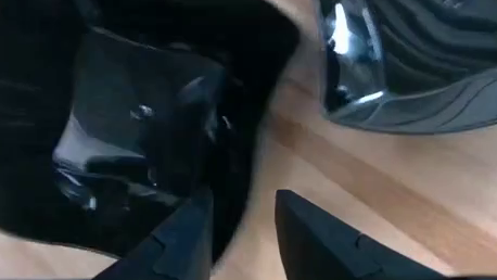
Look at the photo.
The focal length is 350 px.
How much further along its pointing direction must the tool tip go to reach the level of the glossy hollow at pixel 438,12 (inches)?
0.3
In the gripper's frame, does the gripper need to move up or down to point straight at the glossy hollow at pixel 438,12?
up
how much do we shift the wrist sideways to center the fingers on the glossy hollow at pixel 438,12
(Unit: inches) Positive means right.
2.0
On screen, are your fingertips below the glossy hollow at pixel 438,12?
yes
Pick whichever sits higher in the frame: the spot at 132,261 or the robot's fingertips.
the robot's fingertips
